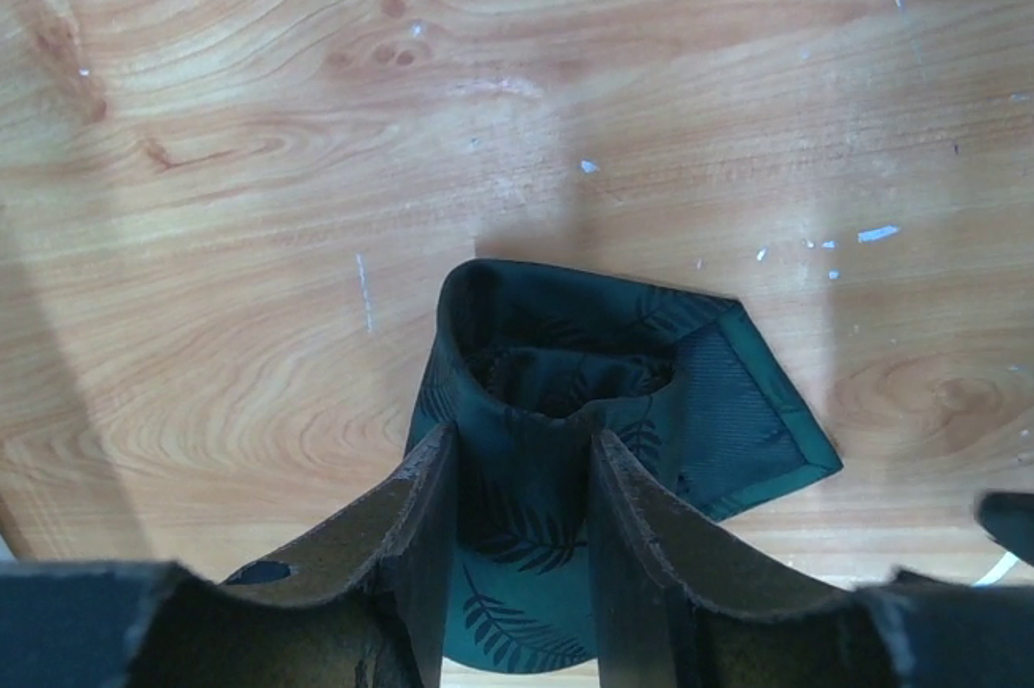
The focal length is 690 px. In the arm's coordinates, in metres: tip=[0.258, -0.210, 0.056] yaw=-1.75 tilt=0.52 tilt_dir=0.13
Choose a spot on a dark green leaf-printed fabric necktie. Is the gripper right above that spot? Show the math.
Dark green leaf-printed fabric necktie: at (574, 351)
Spot straight below the gripper: (522, 441)
Error right in the picture ≈ 0.008 m
Error up in the picture ≈ 0.008 m
Picture right, in the arm's axes = (cos(yaw), sin(yaw)) = (cos(-1.75), sin(-1.75)) = (-0.178, -0.984)
Picture up, in the arm's axes = (-sin(yaw), cos(yaw)) = (0.984, -0.178)
Move = error right × picture right + error up × picture up = 0.008 × (-0.178, -0.984) + 0.008 × (0.984, -0.178) = (0.006, -0.009) m
Target = tip + move = (0.258, -0.210) + (0.006, -0.009) = (0.264, -0.219) m
Distance to move = √(0.006² + (-0.009)²) = 0.011 m
Lined up (within 0.02 m)? 0.011 < 0.02, so yes
